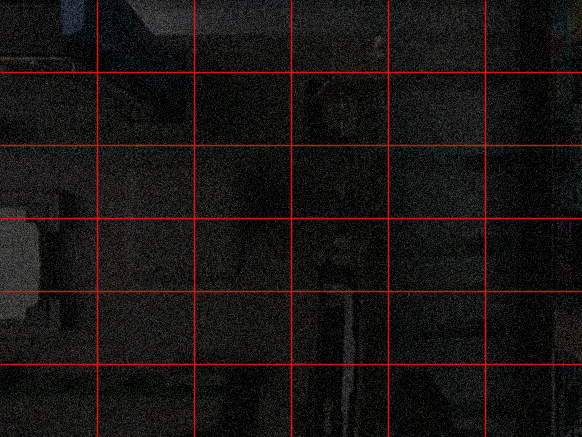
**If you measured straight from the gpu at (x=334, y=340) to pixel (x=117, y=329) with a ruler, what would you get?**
12.3 cm

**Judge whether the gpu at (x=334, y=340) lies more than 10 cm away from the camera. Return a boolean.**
True

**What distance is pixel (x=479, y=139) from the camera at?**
29.6 cm

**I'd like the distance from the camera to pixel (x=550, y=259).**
28.3 cm

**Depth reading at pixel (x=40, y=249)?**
27.9 cm

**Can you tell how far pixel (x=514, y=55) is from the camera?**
29.3 cm

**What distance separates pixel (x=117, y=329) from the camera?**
29.6 cm

